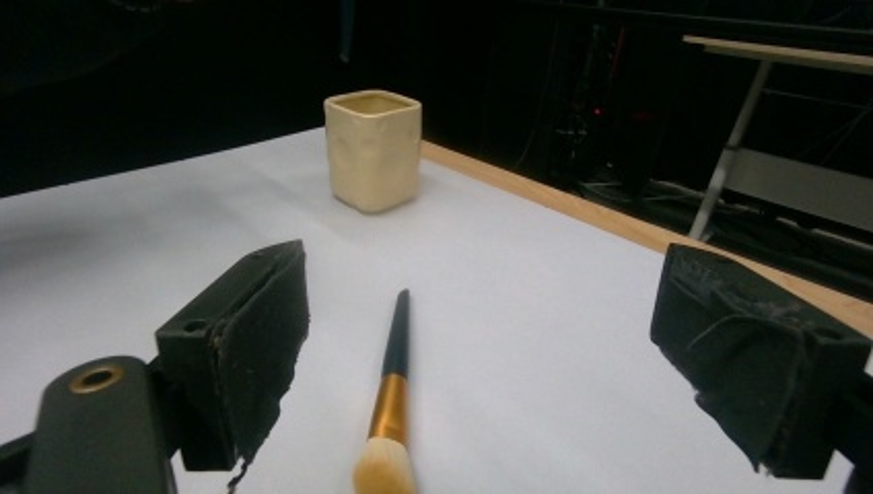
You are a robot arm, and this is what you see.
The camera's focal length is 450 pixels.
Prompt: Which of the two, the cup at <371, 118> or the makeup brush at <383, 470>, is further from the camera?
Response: the cup

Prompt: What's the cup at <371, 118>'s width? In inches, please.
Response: 3.7 in

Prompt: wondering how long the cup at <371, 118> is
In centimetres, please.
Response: 14.0 cm

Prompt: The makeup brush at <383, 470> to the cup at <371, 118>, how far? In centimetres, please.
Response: 30.8 cm

